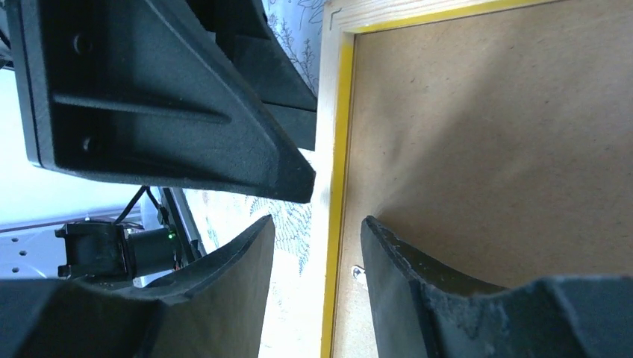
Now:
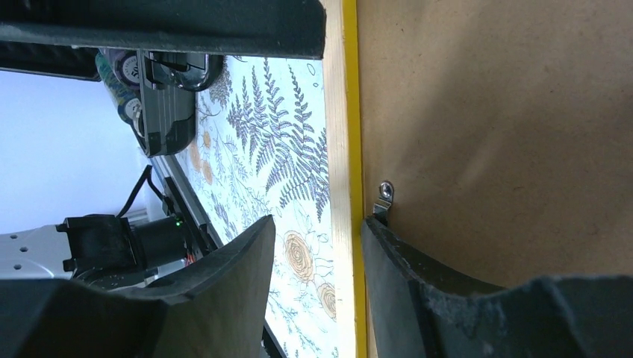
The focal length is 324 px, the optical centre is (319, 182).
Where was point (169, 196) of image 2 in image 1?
[165, 206]
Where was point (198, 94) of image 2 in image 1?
hidden
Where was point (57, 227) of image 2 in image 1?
[56, 233]
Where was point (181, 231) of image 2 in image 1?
[173, 244]
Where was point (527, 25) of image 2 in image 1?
[474, 188]
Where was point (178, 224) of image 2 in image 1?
[171, 236]
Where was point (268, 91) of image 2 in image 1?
hidden
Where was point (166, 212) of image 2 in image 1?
[161, 221]
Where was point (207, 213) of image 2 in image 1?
[200, 233]
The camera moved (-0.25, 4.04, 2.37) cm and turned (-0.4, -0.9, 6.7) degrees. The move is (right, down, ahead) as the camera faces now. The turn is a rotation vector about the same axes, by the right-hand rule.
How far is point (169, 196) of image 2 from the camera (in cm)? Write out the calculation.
Match in image 1: (165, 206)
Lens distortion: small
Without the rotation = (165, 206) rotated by (0.4, 0.9, -6.7) degrees = (175, 221)
Disparity in y = 221 - 196 = 25 px
Pixels from centre = 221 - 182 = 39 px
Depth = (focal length × move down - pixels from centre × move ahead) / disparity = (324 × 4.04 - 39 × 2.37) / 25 = (1308.96 - 92.43) / 25 = 1216.53 / 25 = 48.7 cm
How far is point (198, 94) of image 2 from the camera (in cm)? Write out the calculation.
Match in image 1: hidden, so can't triangulate
Estimated depth ≈ 32.8 cm
